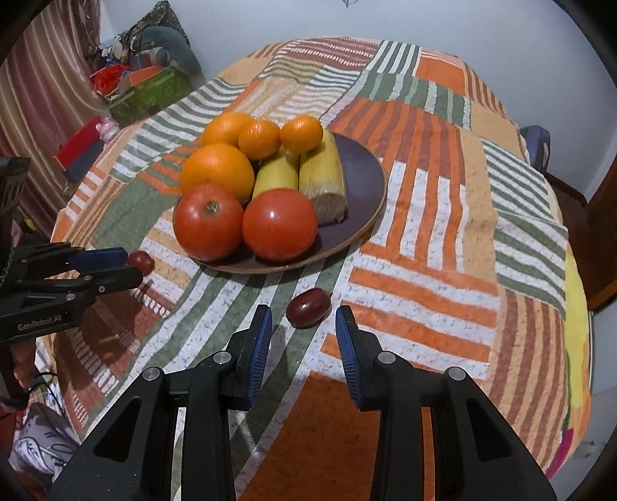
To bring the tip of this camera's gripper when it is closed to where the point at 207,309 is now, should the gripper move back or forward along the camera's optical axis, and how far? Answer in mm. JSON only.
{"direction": "forward", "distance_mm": 22}

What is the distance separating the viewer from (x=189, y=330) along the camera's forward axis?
5.56 inches

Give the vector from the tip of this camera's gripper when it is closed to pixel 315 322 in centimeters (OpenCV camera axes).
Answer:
(0.7, 0.3, 0.6)

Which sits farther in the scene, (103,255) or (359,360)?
(103,255)

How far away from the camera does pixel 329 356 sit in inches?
5.02

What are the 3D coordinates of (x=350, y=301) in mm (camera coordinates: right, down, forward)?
(31, 29, 145)

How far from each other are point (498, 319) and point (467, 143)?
232mm

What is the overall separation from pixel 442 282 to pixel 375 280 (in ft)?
0.17

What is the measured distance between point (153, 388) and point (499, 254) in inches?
9.57

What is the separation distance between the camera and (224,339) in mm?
139

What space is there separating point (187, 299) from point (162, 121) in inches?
13.89

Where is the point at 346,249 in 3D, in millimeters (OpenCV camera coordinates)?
(32, -4, 166)

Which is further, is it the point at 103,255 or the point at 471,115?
the point at 471,115

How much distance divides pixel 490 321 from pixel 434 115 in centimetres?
31.9

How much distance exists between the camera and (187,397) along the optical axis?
62 mm

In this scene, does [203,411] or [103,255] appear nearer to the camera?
[203,411]

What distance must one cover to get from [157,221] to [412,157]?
10.57 inches

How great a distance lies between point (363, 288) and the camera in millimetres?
148

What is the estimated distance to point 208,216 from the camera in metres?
0.13

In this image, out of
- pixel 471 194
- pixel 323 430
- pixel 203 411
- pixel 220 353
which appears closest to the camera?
pixel 203 411

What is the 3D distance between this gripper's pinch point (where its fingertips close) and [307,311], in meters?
0.006

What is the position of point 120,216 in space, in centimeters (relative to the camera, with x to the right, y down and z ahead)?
(-21.3, -4.6, 21.9)

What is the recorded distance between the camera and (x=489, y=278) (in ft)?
0.47

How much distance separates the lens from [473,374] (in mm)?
109

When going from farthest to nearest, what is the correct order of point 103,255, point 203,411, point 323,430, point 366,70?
point 366,70
point 103,255
point 323,430
point 203,411

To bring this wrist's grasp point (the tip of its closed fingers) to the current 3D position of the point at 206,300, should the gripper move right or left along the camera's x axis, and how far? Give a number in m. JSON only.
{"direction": "left", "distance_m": 0.067}

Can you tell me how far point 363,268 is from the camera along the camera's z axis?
15.6 centimetres
